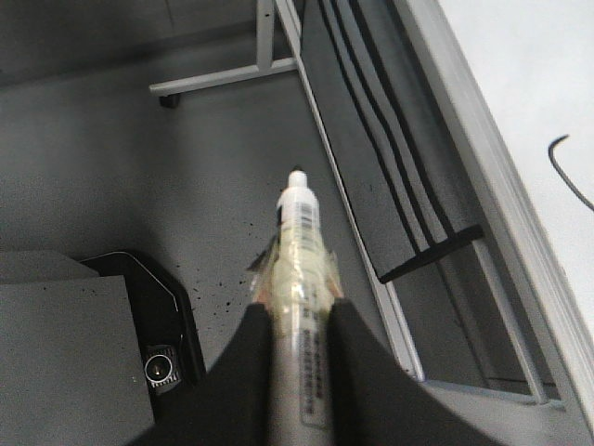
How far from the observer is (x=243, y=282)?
1079mm

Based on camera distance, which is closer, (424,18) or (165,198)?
(424,18)

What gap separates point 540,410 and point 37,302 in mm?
578

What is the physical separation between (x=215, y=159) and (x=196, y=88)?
0.198 meters

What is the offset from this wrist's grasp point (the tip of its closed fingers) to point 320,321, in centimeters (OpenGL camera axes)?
(0.4, 0.6, 0.9)

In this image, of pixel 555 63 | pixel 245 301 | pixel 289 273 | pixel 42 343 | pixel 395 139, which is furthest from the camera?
pixel 245 301

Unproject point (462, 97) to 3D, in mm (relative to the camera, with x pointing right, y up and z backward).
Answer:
(107, 77, -302)

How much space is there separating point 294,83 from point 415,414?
1.232m

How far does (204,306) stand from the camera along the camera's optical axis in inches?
41.62

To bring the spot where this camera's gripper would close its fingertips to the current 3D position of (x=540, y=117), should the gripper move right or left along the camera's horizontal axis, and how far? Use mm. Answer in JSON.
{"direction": "right", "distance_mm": 140}

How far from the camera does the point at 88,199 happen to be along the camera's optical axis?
3.652 feet

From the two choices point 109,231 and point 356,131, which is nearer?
point 356,131

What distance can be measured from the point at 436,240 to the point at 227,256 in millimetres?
725

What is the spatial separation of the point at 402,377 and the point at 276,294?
4.7 cm

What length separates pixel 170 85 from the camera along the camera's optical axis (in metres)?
1.172

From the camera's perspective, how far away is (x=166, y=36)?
1.133m

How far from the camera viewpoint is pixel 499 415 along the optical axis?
0.426 meters

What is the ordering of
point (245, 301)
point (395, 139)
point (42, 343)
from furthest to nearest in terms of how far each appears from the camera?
point (245, 301), point (42, 343), point (395, 139)

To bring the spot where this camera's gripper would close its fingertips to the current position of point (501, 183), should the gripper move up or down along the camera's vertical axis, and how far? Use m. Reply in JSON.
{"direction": "up", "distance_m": 0.051}

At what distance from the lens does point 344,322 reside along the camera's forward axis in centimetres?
10.1

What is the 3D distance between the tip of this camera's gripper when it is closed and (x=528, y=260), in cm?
21.1

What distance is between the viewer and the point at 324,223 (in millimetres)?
1131

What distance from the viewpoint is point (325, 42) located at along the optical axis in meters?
0.607

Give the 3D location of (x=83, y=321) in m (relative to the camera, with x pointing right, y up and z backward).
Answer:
(-0.321, -0.159, -0.677)

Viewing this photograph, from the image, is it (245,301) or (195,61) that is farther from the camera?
(195,61)

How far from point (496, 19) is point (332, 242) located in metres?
0.859

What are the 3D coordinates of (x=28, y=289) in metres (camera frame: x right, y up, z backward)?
(-0.348, -0.097, -0.585)
